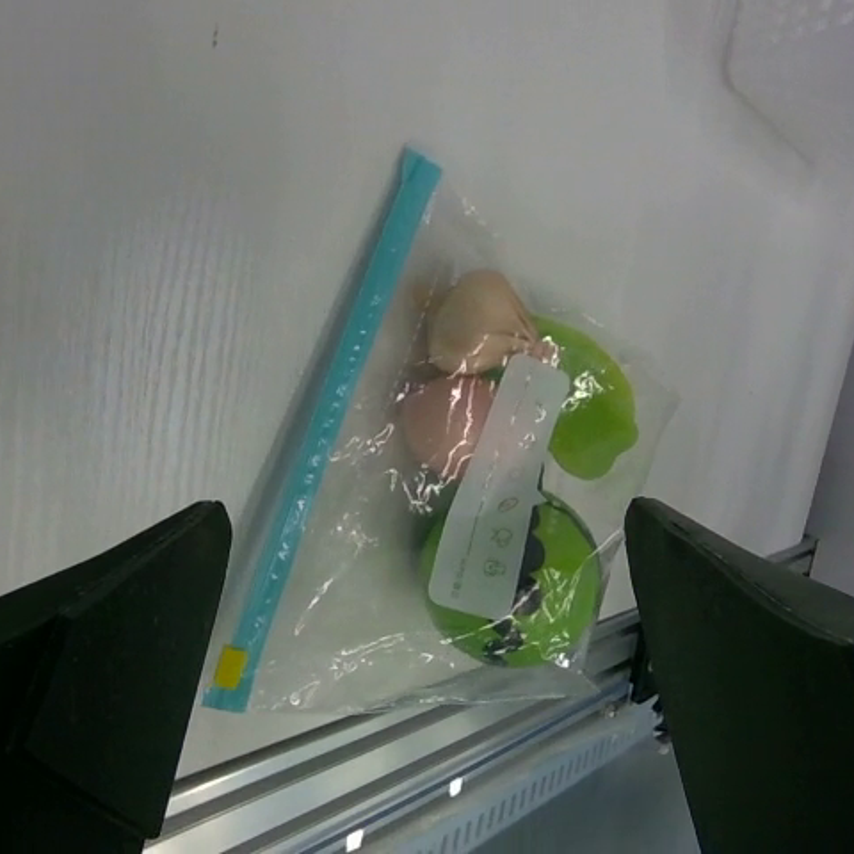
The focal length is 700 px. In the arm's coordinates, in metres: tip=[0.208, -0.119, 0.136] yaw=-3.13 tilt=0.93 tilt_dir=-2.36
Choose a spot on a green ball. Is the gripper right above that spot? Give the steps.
Green ball: pixel (550, 618)
Going straight down, the gripper lands at: (174, 412)
Error right in the image ≈ 0.120 m
Error up in the image ≈ -0.097 m
Image right, in the arm's axes = (cos(yaw), sin(yaw)) = (cos(-3.13), sin(-3.13)) = (-1.000, -0.012)
Image up, in the arm's axes = (-sin(yaw), cos(yaw)) = (0.012, -1.000)
Move = error right · image right + error up · image up = 0.120 · (-1.000, -0.012) + (-0.097) · (0.012, -1.000) = (-0.121, 0.096) m
Goal = tip + move = (0.208, -0.119) + (-0.121, 0.096) = (0.087, -0.023) m
Length of the move = √((-0.121)² + 0.096²) = 0.154 m
Lined up (within 0.02 m)? 0.154 ≥ 0.02, so no
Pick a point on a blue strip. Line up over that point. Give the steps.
Blue strip: pixel (420, 177)
Going straight down, the gripper lands at: (174, 412)
Error right in the image ≈ 0.109 m
Error up in the image ≈ 0.081 m
Image right, in the arm's axes = (cos(yaw), sin(yaw)) = (cos(-3.13), sin(-3.13)) = (-1.000, -0.012)
Image up, in the arm's axes = (-sin(yaw), cos(yaw)) = (0.012, -1.000)
Move = error right · image right + error up · image up = 0.109 · (-1.000, -0.012) + 0.081 · (0.012, -1.000) = (-0.108, -0.082) m
Goal = tip + move = (0.208, -0.119) + (-0.108, -0.082) = (0.100, -0.201) m
Length of the move = √((-0.108)² + (-0.082)²) = 0.136 m
Lined up already (within 0.02 m)? 0.136 ≥ 0.02, so no
